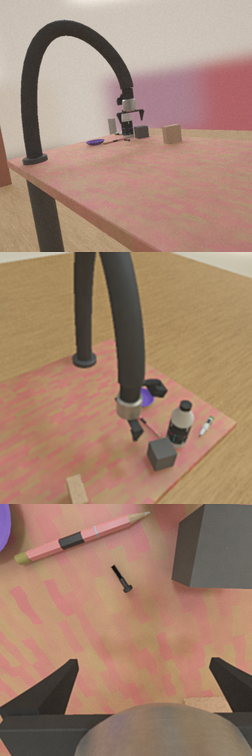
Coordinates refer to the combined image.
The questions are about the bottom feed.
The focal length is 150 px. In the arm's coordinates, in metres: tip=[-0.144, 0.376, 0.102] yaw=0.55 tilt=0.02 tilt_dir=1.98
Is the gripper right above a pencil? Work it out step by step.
Pencil: at (78, 538)
Spot straight below the gripper: (137, 617)
Gap right in the image ≈ -0.056 m
Gap up in the image ≈ 0.083 m
Image right, in the arm's axes = (cos(yaw), sin(yaw)) = (cos(0.55), sin(0.55)) = (0.853, 0.523)
Image up, in the arm's axes = (-sin(yaw), cos(yaw)) = (-0.523, 0.853)
Move = gap right × image right + gap up × image up = -0.056 × (0.853, 0.523) + 0.083 × (-0.523, 0.853) = (-0.091, 0.042) m
Goal = tip + move = (-0.144, 0.376) + (-0.091, 0.042) = (-0.235, 0.418) m
Length of the move = √((-0.091)² + 0.042²) = 0.100 m
Lined up (within 0.02 m)? 0.100 ≥ 0.02, so no
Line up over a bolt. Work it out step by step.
Bolt: at (122, 579)
Spot straight below the gripper: (137, 617)
Gap right in the image ≈ -0.017 m
Gap up in the image ≈ 0.045 m
Image right, in the arm's axes = (cos(yaw), sin(yaw)) = (cos(0.55), sin(0.55)) = (0.853, 0.523)
Image up, in the arm's axes = (-sin(yaw), cos(yaw)) = (-0.523, 0.853)
Move = gap right × image right + gap up × image up = -0.017 × (0.853, 0.523) + 0.045 × (-0.523, 0.853) = (-0.038, 0.029) m
Goal = tip + move = (-0.144, 0.376) + (-0.038, 0.029) = (-0.182, 0.405) m
Length of the move = √((-0.038)² + 0.029²) = 0.048 m
Lined up already (within 0.02 m)? 0.048 ≥ 0.02, so no
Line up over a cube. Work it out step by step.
Cube: at (225, 545)
Spot straight below the gripper: (137, 617)
Gap right in the image ≈ 0.058 m
Gap up in the image ≈ 0.074 m
Image right, in the arm's axes = (cos(yaw), sin(yaw)) = (cos(0.55), sin(0.55)) = (0.853, 0.523)
Image up, in the arm's axes = (-sin(yaw), cos(yaw)) = (-0.523, 0.853)
Move = gap right × image right + gap up × image up = 0.058 × (0.853, 0.523) + 0.074 × (-0.523, 0.853) = (0.011, 0.093) m
Goal = tip + move = (-0.144, 0.376) + (0.011, 0.093) = (-0.133, 0.469) m
Length of the move = √(0.011² + 0.093²) = 0.094 m
Lined up already (within 0.02 m)? 0.094 ≥ 0.02, so no
